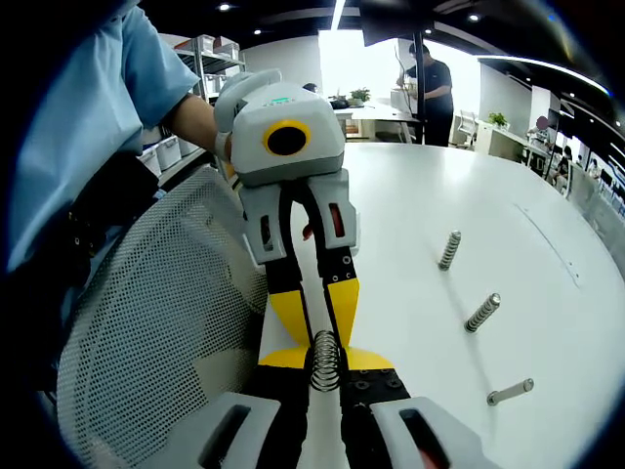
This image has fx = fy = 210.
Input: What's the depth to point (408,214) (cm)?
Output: 33.8 cm
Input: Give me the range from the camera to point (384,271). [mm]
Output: 251 mm
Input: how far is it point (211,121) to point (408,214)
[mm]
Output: 347 mm
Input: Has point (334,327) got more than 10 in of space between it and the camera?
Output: No
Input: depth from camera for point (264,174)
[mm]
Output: 132 mm
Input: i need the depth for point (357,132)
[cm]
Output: 390.3 cm
